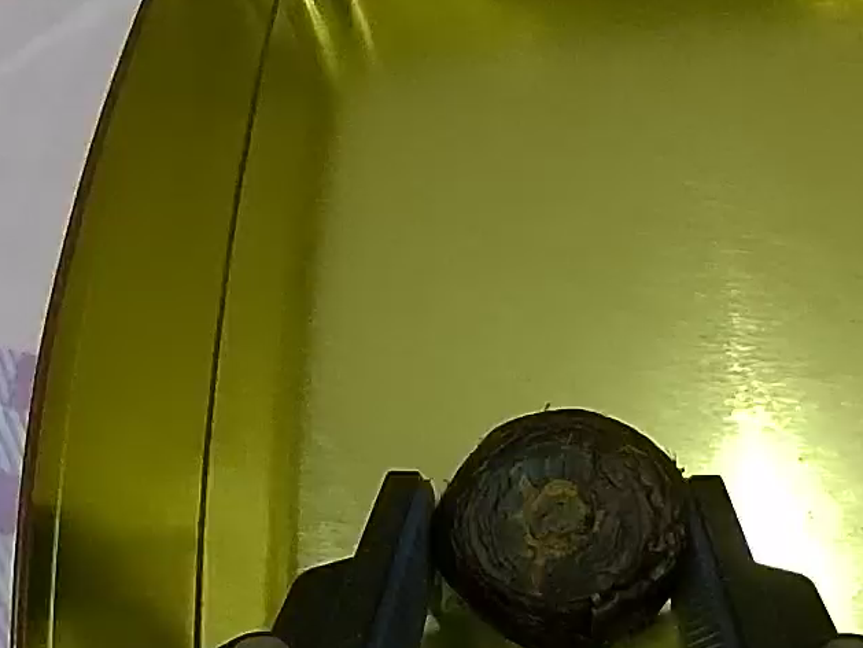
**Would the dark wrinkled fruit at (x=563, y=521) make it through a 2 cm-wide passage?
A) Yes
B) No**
B)

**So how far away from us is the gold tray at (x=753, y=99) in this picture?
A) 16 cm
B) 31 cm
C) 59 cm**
A)

